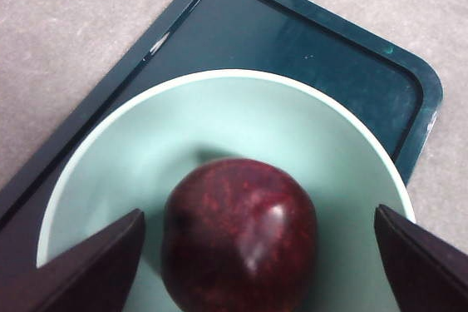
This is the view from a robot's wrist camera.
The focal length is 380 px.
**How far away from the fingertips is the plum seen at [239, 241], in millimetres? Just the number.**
11

